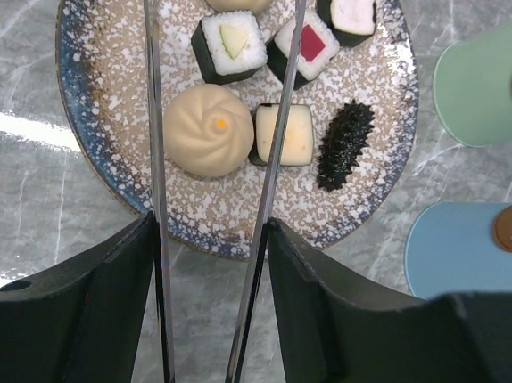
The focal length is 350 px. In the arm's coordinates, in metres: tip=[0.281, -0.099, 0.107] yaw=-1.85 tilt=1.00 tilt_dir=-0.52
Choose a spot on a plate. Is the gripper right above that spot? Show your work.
Plate: pixel (100, 57)
Where the gripper would land: (172, 218)
Offset right in the picture: about -0.049 m
Offset up in the picture: about 0.101 m
Picture right, in the arm's axes = (cos(yaw), sin(yaw)) = (cos(-1.85), sin(-1.85)) = (-0.276, -0.961)
Picture up, in the arm's axes = (-sin(yaw), cos(yaw)) = (0.961, -0.276)
Move = offset right * picture right + offset up * picture up = -0.049 * (-0.276, -0.961) + 0.101 * (0.961, -0.276) = (0.111, 0.019) m
New position = tip + move = (0.281, -0.099) + (0.111, 0.019) = (0.392, -0.080) m
Length of the move = sqrt(0.111^2 + 0.019^2) = 0.113 m
Lined up (within 0.02 m)? 0.113 >= 0.02, so no
